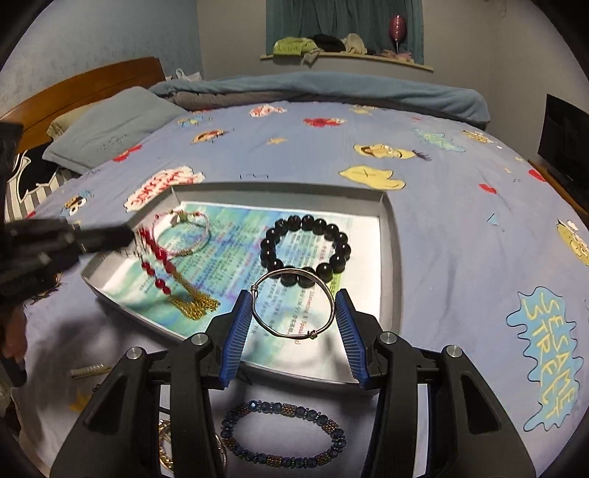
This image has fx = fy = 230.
pixel of the bedspread = (460, 257)
sensor-to-pixel (148, 347) distance = 14.3 cm
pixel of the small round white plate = Small round white plate not found
proximity winner pixel (315, 173) vs pixel (134, 341) = Pixel (134, 341)
